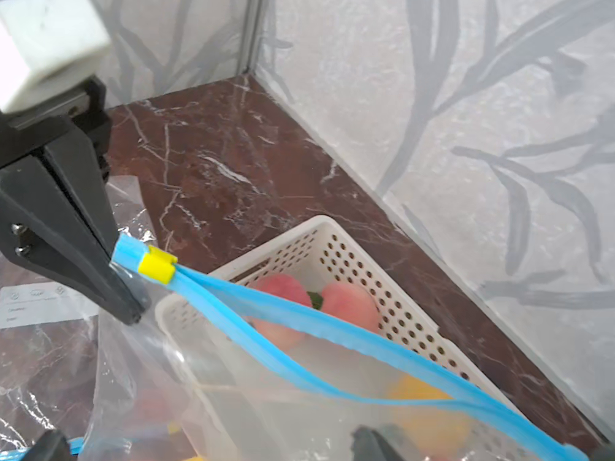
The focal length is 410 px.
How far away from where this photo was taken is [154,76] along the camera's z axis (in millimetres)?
757

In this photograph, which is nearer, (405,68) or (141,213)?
(141,213)

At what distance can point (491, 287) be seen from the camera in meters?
0.663

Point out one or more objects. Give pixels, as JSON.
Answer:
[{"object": "zip-top bag", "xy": [270, 432]}]

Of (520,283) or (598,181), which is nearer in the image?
(598,181)

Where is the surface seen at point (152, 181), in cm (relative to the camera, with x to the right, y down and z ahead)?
(-24.1, -7.1, 60.4)

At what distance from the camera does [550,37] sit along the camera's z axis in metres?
0.514

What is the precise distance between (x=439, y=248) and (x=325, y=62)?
34.5cm

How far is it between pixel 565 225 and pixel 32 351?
2.072ft

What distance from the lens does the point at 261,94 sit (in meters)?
0.818

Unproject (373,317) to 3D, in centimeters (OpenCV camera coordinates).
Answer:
(6.8, 9.2, 50.9)

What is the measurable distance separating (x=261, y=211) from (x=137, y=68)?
0.370 meters

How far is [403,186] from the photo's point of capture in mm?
714

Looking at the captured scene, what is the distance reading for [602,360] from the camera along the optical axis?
593mm

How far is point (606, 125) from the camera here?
1.676 ft

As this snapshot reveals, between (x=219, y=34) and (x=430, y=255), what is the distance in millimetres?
544

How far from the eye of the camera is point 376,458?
3.53 inches

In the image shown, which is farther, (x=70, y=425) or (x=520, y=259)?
(x=520, y=259)
